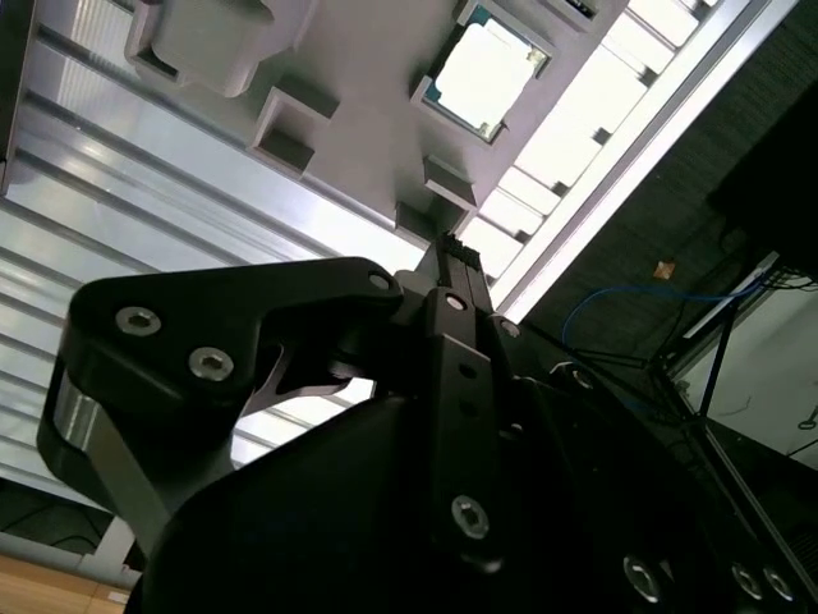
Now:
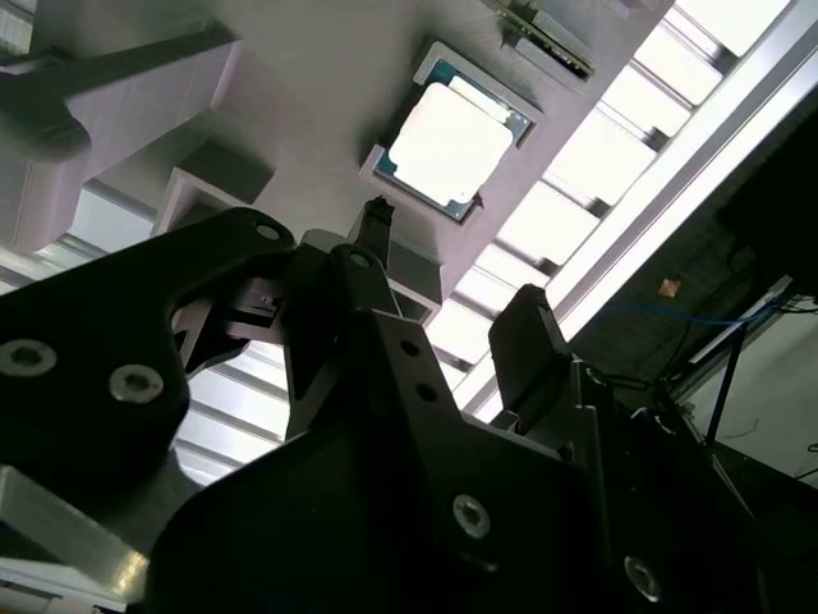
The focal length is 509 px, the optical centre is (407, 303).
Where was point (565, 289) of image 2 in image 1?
[573, 208]
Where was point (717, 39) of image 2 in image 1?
out of view
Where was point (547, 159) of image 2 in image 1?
[560, 90]
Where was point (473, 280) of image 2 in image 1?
[496, 201]
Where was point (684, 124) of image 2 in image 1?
[668, 63]
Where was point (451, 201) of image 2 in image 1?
[484, 124]
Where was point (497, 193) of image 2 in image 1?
[519, 120]
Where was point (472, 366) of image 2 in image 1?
[494, 280]
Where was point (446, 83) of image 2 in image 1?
[482, 24]
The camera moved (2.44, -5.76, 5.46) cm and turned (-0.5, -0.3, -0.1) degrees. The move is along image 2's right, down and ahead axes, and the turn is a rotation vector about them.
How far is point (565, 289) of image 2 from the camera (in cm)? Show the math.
Match in image 1: (573, 208)
Lens distortion: small
Without the rotation = (573, 208) rotated by (0.5, 0.3, 0.1) degrees = (576, 204)
Disparity in y = 204 − 289 = -85 px
Pixels from centre = 204 − 303 = -99 px
Depth = (focal length × move down − pixels from centre × move ahead) / disparity = (509 × (-5.76) − (-99) × 5.46) / (-85) = (-2931.84 − (-540.54)) / (-85) = -2391.3 / (-85) = 28.1 cm
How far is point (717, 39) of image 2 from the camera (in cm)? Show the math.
Match in image 1: out of view, so can't triangulate
Depth by eye ≈ 21.1 cm
